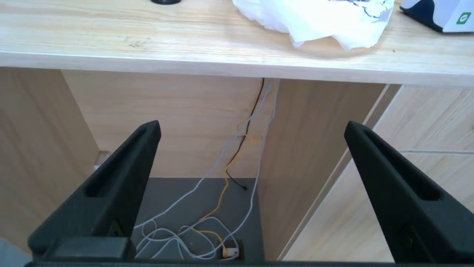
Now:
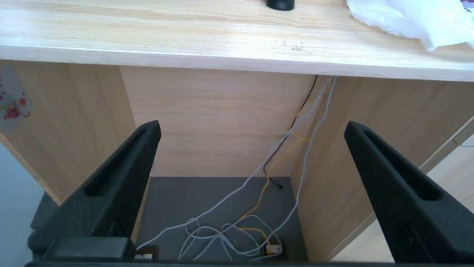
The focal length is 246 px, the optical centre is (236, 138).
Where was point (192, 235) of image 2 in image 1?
[147, 237]
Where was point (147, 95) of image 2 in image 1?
[94, 94]
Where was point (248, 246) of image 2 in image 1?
[204, 249]
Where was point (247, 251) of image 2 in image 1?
[202, 254]
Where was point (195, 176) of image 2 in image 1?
[158, 176]
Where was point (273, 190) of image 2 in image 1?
[234, 192]
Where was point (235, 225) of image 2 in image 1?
[192, 228]
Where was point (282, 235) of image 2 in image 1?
[240, 238]
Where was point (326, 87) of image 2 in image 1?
[271, 88]
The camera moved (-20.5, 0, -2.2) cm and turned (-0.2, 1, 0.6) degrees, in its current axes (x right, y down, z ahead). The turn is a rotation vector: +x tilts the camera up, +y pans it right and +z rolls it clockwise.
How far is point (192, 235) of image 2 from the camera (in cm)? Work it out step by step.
In image 1: (147, 237)
Lens distortion: small
Without the rotation = (147, 237) rotated by (0.2, -1, -0.6) degrees = (143, 238)
Parallax in x = 143 - 192 = -49 px
Pixels from centre = 143 - 236 = -93 px
Depth = (focal length * move right - pixels from centre * move ahead) / parallax = (246 * (-20.5) - (-93) * (-2.2)) / (-49) = (-5043 - 204.6) / (-49) = -5247.6 / (-49) = 107.1 cm
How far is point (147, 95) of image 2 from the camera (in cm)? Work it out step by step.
In image 1: (94, 94)
Lens distortion: small
Without the rotation = (94, 94) rotated by (0.2, -1, -0.6) degrees = (88, 94)
Parallax in x = 88 - 147 = -59 px
Pixels from centre = 88 - 236 = -148 px
Depth = (focal length * move right - pixels from centre * move ahead) / parallax = (246 * (-20.5) - (-148) * (-2.2)) / (-59) = (-5043 - 325.6) / (-59) = -5368.6 / (-59) = 91.0 cm
